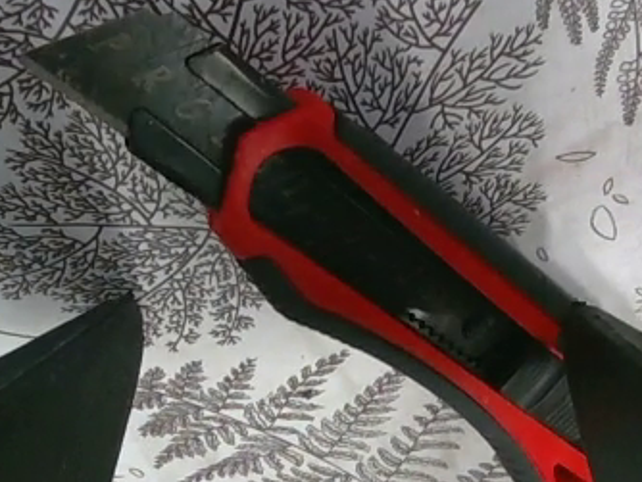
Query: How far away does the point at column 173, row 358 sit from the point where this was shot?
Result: ~16.6 cm.
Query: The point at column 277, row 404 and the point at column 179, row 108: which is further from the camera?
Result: The point at column 277, row 404.
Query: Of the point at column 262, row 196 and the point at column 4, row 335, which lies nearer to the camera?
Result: The point at column 262, row 196.
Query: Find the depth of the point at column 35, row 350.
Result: ~11.4 cm.
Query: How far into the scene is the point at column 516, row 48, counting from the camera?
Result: ~12.2 cm.
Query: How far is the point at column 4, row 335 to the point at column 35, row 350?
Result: ~4.6 cm.
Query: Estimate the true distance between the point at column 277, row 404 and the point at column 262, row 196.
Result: ~8.0 cm.
